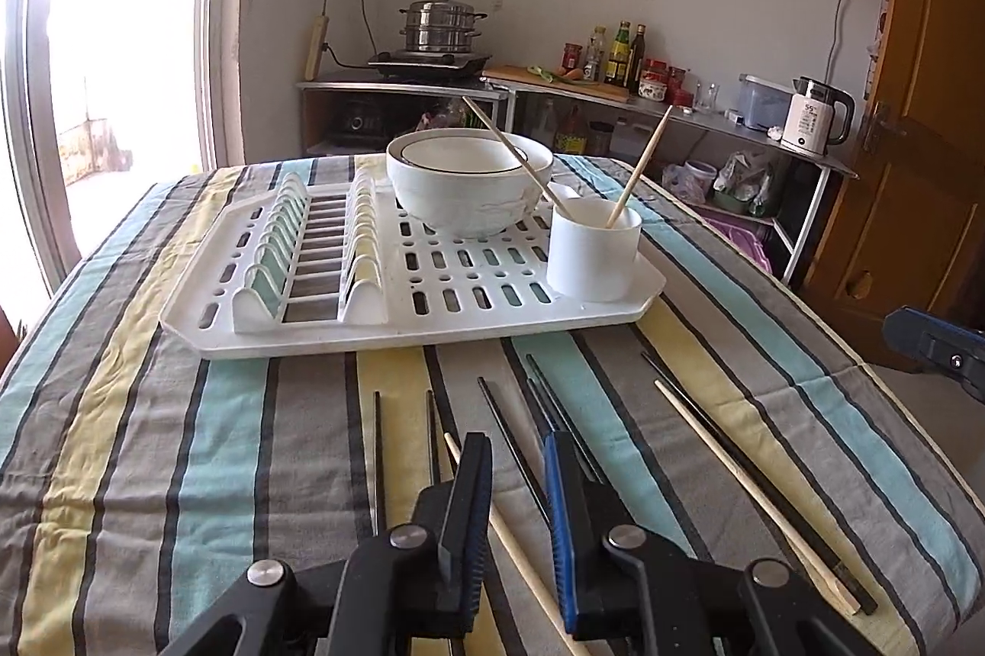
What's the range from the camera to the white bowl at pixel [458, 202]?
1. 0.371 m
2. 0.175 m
1
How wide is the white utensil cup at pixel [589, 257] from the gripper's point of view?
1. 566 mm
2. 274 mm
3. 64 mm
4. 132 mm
3
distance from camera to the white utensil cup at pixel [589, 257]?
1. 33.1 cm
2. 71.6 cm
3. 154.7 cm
1
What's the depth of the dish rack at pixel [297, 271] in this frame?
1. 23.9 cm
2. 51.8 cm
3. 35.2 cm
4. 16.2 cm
3
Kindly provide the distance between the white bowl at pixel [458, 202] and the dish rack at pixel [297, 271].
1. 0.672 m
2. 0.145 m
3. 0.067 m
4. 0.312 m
2
